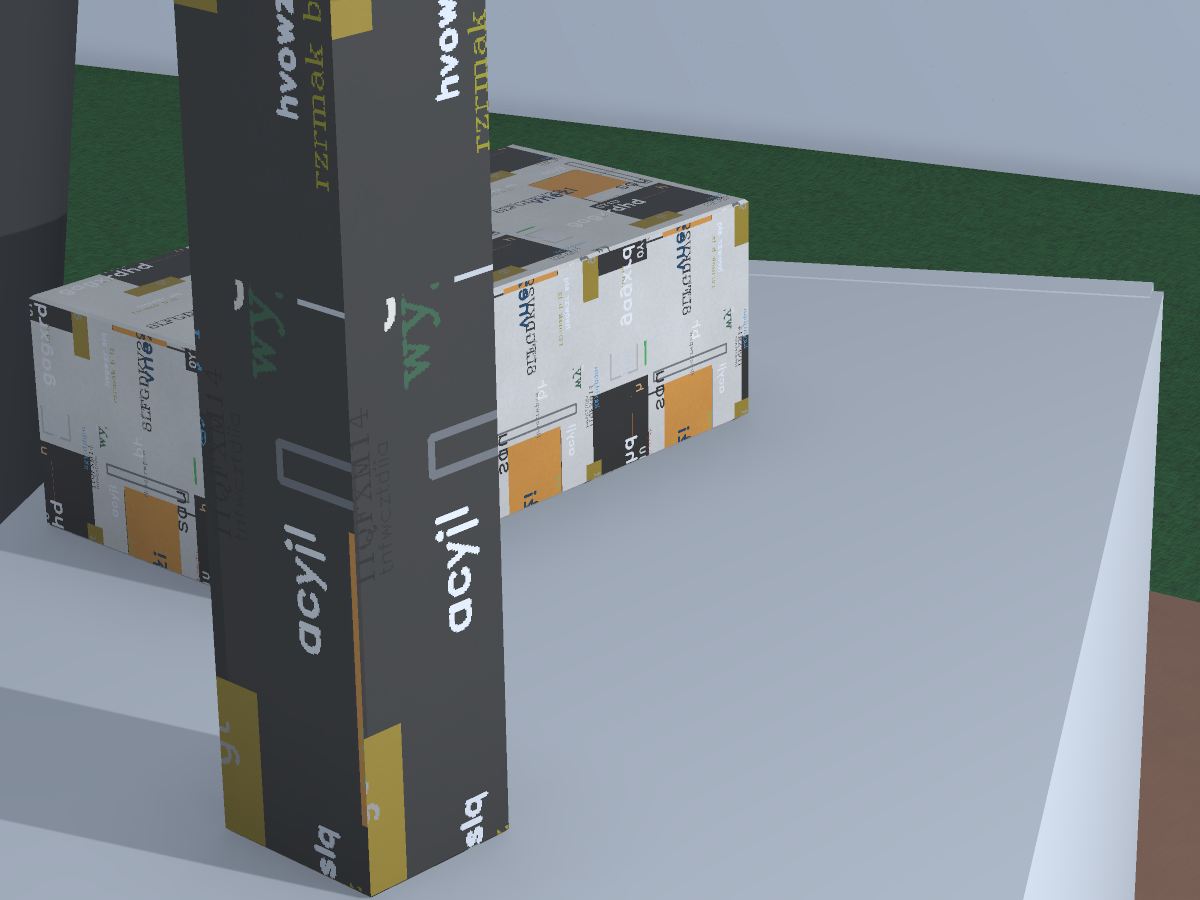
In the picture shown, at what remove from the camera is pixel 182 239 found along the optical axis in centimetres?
436.9

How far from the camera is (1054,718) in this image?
0.732 metres

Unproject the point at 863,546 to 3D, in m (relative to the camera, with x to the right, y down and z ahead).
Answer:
(0.065, 0.024, 0.824)

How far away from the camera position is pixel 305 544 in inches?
25.31

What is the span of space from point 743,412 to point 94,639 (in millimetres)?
212

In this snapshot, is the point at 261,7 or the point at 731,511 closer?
the point at 261,7

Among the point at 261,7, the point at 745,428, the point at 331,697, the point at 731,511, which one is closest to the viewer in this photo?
the point at 261,7

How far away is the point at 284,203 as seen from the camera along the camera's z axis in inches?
24.37

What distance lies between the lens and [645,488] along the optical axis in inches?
33.97

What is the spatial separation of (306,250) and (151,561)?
21.8 centimetres

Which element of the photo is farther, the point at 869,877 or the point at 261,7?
the point at 869,877

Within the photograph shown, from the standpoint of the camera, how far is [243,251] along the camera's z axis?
2.071 ft

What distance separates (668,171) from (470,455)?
3.999m

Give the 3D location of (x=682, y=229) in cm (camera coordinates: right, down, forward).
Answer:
(2.2, -5.8, 87.1)

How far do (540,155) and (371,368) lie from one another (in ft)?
1.035

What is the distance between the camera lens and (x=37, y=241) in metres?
0.987

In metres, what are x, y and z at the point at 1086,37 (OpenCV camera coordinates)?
(0.655, -0.555, 4.481)

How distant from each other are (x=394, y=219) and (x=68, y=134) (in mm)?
404

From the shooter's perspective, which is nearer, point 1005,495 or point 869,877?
point 869,877

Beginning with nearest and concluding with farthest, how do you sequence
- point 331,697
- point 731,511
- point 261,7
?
point 261,7, point 331,697, point 731,511

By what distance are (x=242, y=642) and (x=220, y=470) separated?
1.43 inches

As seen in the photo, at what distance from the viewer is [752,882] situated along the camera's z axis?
2.180ft

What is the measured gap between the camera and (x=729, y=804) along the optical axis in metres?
0.696
